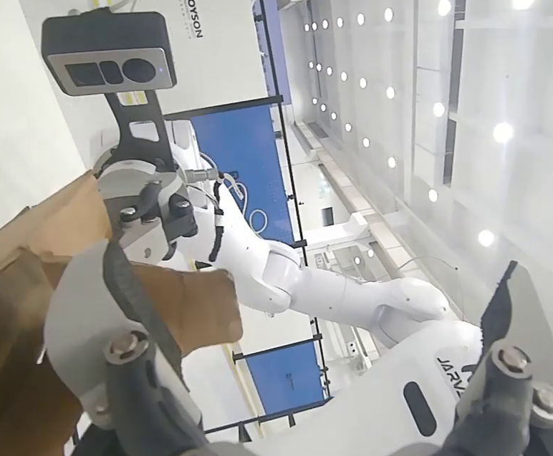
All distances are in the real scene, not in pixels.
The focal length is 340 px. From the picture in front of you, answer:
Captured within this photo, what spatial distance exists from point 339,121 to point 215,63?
599.6 cm

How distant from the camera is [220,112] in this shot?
303.3 cm

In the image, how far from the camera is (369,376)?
456 mm

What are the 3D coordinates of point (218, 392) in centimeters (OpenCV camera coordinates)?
(-55.6, 157.6, 328.2)

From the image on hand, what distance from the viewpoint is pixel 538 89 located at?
3.817m

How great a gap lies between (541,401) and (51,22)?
277 millimetres

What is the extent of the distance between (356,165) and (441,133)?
8.941 ft

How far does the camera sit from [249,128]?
312.3 cm

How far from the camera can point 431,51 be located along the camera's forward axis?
531.8 centimetres

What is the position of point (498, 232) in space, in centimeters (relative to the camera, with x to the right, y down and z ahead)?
(330.1, 4.9, 469.1)

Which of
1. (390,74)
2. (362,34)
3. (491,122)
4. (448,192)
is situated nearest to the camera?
(491,122)

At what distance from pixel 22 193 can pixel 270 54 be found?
9.501 feet

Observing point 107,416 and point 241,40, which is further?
point 241,40

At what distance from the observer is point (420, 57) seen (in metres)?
5.579

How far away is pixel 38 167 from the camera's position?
53.8 centimetres

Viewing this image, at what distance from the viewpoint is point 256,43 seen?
279.7 centimetres

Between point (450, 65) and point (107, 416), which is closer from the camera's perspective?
point (107, 416)

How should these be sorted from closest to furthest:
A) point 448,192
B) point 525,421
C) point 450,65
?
point 525,421, point 450,65, point 448,192

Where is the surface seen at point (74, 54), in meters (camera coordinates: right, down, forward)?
(-0.110, -0.095, 0.203)

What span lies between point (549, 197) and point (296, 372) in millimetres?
3911

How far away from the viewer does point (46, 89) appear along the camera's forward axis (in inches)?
23.71

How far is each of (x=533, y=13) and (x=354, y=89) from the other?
4.205 metres

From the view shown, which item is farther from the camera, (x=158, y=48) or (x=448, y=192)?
(x=448, y=192)
